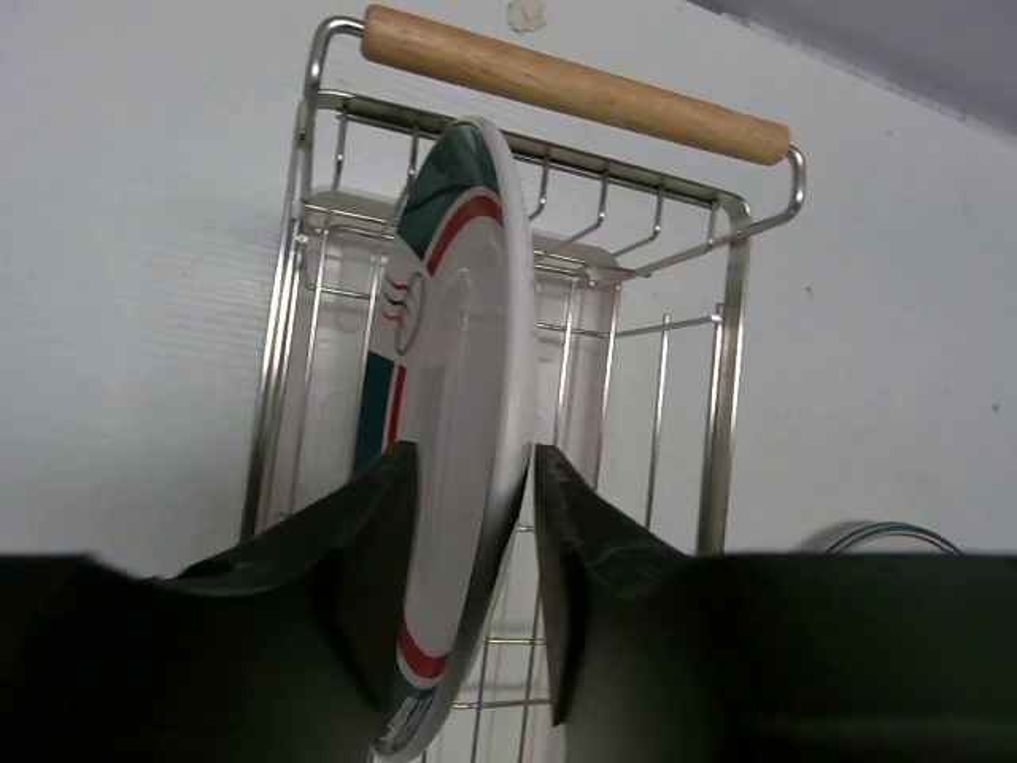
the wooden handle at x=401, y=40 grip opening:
0.014 meters
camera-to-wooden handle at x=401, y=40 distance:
0.171 meters
